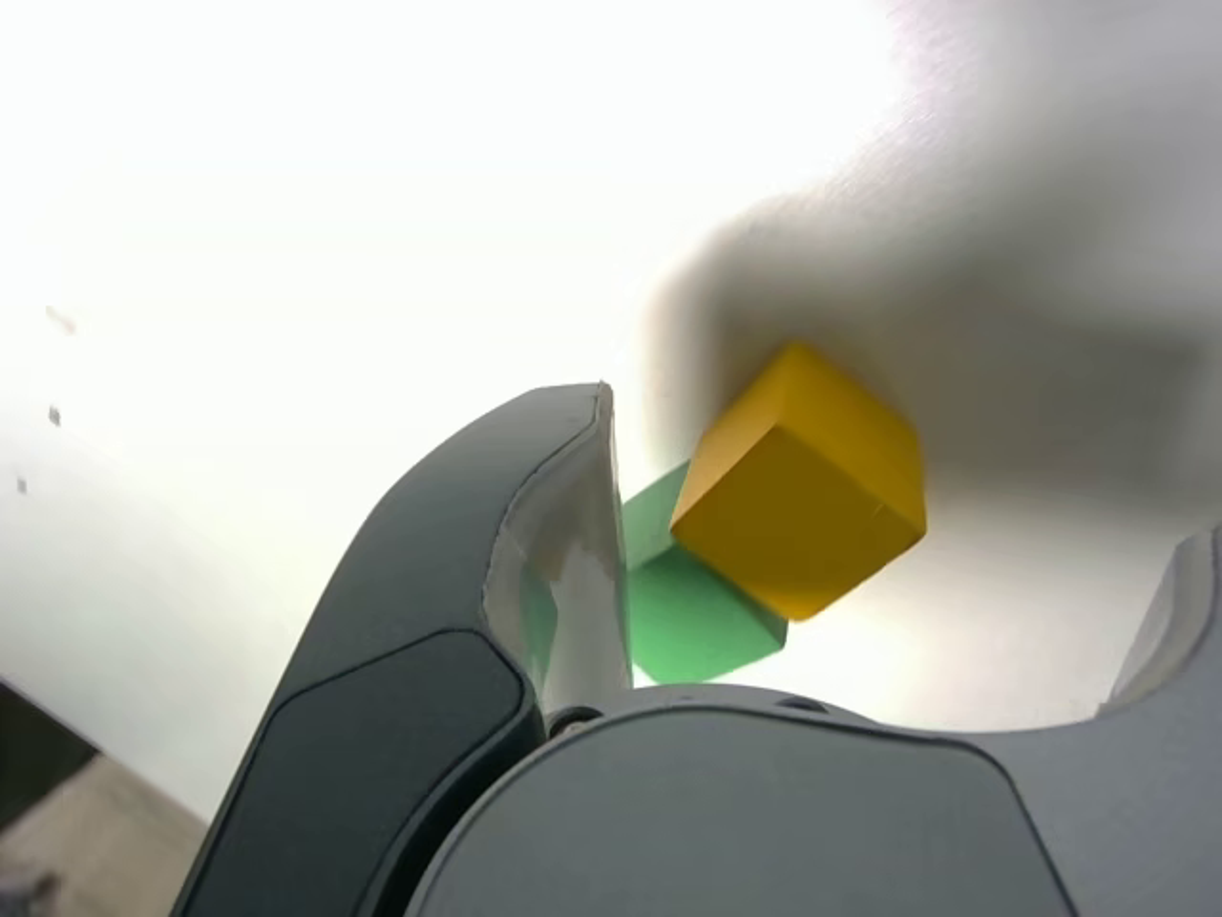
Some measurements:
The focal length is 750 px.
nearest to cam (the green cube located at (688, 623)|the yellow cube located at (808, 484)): the yellow cube
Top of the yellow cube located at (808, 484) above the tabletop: 4.1 cm
